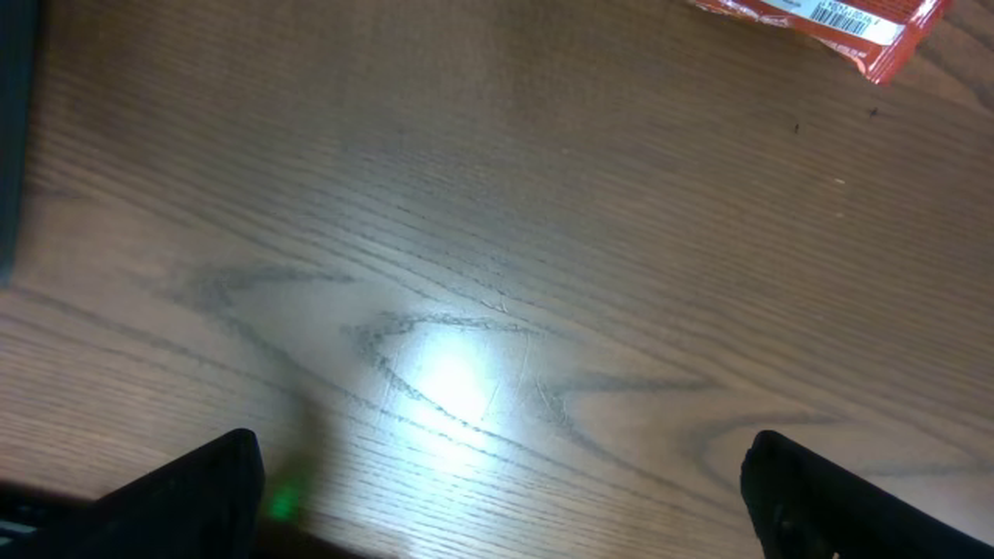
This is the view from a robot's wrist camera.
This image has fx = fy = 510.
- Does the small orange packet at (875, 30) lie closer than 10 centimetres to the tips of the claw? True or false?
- false
